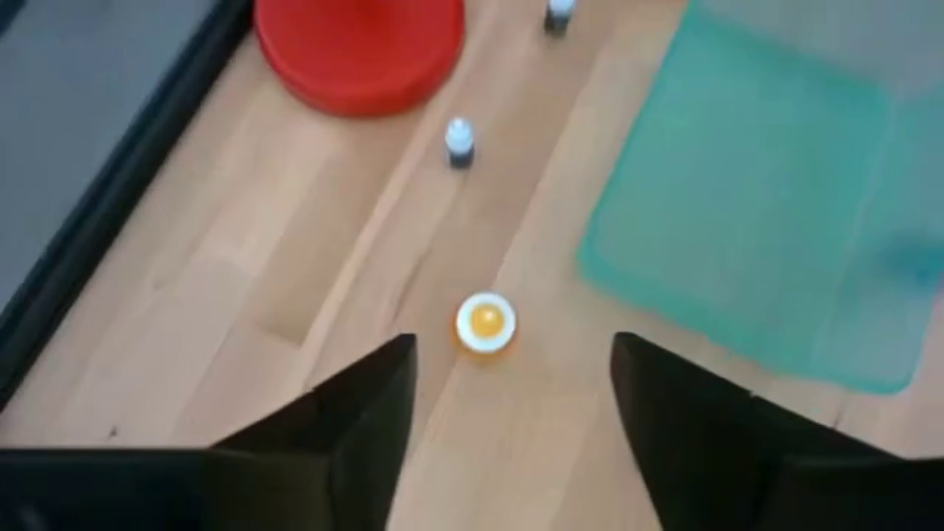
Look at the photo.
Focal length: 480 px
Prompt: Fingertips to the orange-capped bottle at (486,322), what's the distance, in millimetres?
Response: 191 millimeters

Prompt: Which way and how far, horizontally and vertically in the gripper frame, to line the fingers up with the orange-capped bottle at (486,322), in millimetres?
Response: 5 millimeters left, 78 millimeters down

